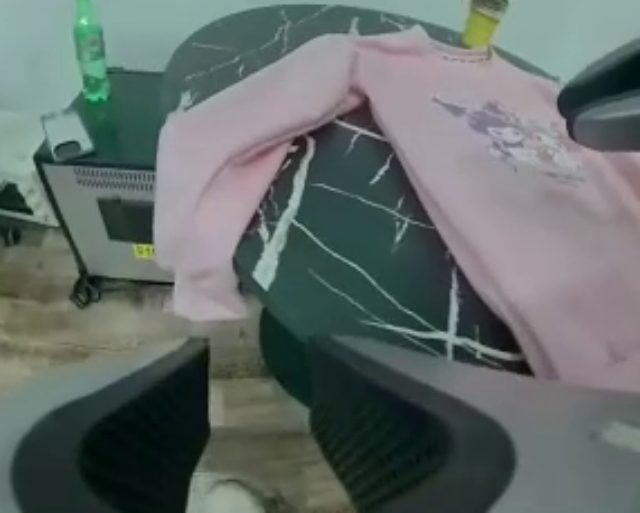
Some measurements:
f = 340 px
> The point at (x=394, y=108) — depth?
approximately 30.6 cm
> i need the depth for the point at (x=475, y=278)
approximately 21.7 cm
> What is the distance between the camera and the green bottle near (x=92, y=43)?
approximately 46.5 cm
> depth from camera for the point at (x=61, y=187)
approximately 51.4 cm
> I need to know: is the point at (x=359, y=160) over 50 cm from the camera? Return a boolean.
false
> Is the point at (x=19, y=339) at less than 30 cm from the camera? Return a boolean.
false
